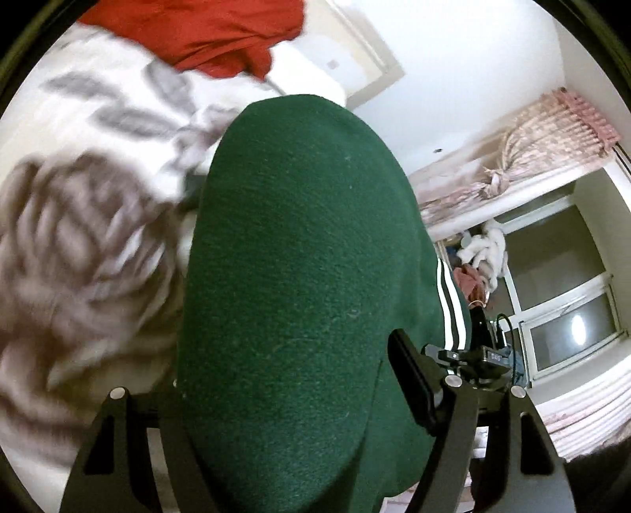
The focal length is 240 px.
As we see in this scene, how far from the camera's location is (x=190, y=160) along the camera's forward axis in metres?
0.40

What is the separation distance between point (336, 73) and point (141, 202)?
48.92 inches

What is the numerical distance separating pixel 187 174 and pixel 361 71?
1212 mm

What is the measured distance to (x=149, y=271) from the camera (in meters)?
0.28

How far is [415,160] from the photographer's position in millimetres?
1660

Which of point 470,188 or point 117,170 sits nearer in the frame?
point 117,170

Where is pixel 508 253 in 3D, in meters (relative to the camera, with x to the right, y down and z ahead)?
(1.556, -0.101, 1.487)

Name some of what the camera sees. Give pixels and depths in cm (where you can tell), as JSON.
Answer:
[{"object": "red garment", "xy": [213, 35]}, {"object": "bed cover", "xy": [91, 166]}, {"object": "wall-mounted air conditioner", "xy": [311, 75], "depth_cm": 89.5}, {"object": "window", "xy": [568, 315]}]

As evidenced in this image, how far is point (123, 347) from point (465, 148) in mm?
1916

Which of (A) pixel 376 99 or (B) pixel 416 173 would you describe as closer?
(A) pixel 376 99

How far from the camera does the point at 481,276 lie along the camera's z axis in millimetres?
1343

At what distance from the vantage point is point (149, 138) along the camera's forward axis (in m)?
0.33

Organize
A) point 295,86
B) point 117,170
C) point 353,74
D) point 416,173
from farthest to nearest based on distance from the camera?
point 416,173 → point 353,74 → point 295,86 → point 117,170

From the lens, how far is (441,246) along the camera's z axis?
1.37 metres

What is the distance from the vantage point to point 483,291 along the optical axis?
1297 mm

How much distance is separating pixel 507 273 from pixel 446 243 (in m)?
0.67

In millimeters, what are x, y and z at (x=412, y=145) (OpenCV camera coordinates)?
(729, -899, 1541)

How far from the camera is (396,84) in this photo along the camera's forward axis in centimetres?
110.8
